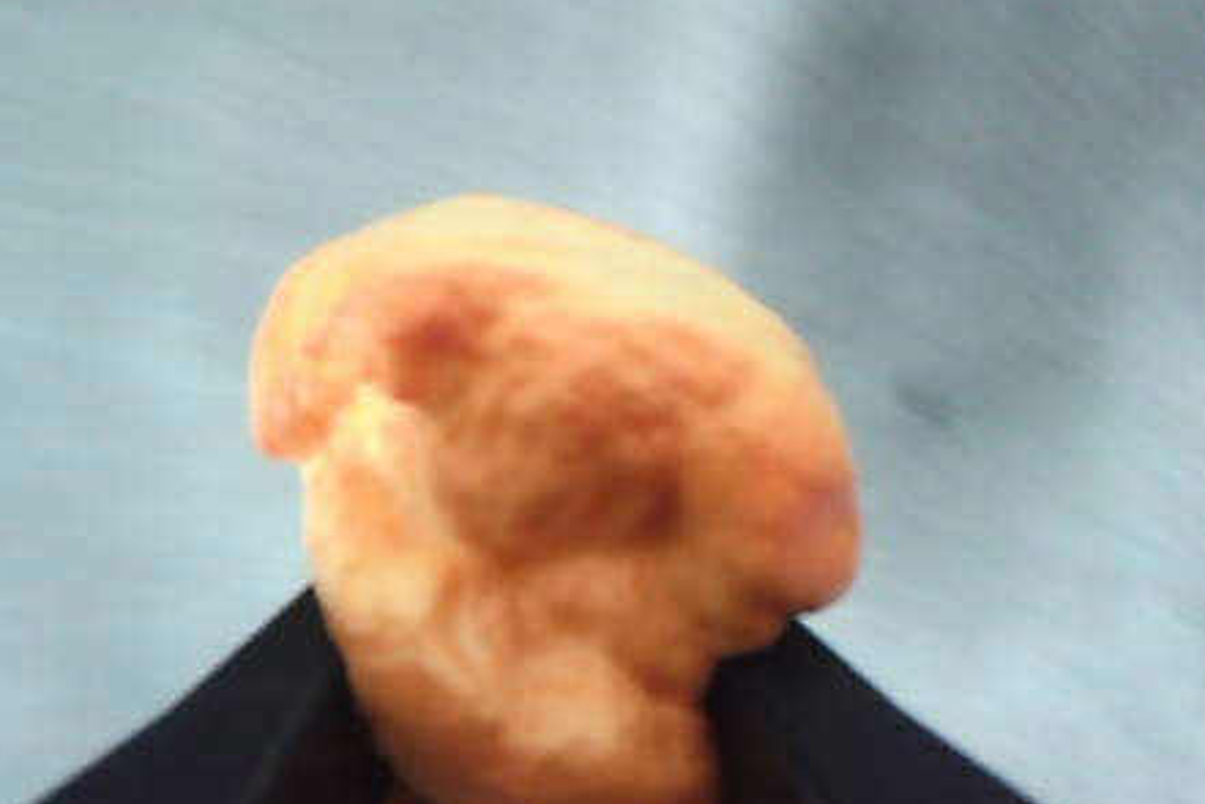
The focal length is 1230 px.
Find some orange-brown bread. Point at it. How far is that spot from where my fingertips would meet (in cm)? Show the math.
Where the fingertips would meet: pixel (534, 565), depth ~ 12.3 cm
Orange-brown bread: pixel (558, 523), depth ~ 8.4 cm
Forward = object depth - fingertip depth = 8.4 - 12.3 = -3.9 cm
Right of the fingertips ~ 0.1 cm
Down from the fingertips ~ -1.2 cm
Straight-line distance = sqrt(forward**2 + right**2 + down**2) = sqrt((-3.9)**2 + 0.1**2 + (-1.2)**2) = 4.1 cm
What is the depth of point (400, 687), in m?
0.083
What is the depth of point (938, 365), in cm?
19.1
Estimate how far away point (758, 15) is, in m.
0.195
